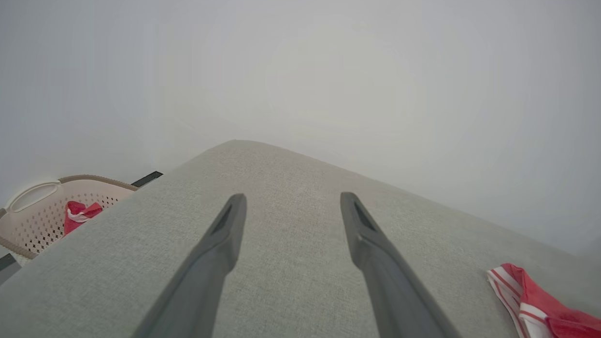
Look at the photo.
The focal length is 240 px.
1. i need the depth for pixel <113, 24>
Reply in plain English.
Roughly 52.1 centimetres from the viewpoint.
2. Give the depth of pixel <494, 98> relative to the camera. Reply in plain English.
47.4 centimetres, roughly.
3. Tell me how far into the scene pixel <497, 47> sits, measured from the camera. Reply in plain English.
Estimated at 42.6 centimetres.
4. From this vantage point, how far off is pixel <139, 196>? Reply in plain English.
I'd estimate 30.0 centimetres.
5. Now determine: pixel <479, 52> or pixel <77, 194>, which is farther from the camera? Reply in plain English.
pixel <77, 194>
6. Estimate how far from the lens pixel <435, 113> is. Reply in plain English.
The camera is 51.9 centimetres from pixel <435, 113>.
